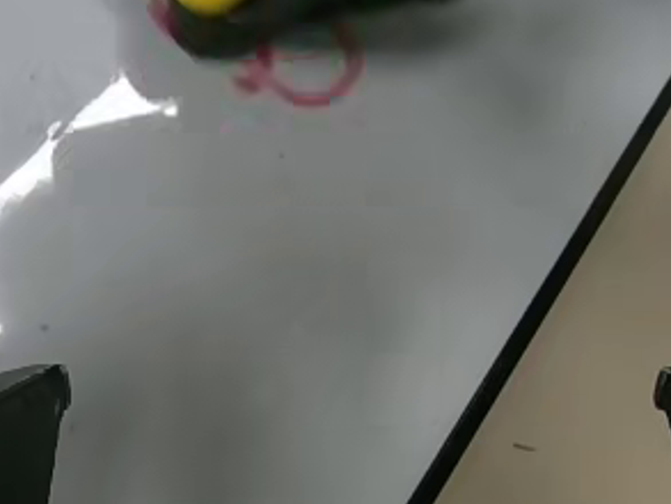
In camera coordinates, the surface at [624, 223] has a depth of 209 mm.
The depth of the red drawing @ [296, 67] minus the depth of the surface at [56, 200] comes out to 32 mm.
The surface at [580, 335] appears at a camera distance of 193 mm.
The surface at [539, 388] appears at a camera distance of 184 mm.
Relative to the camera, the surface at [516, 170] sits at a depth of 201 mm.
The camera depth at the surface at [46, 92] is 164 mm.
The distance from the camera to the surface at [179, 301] is 159 mm.
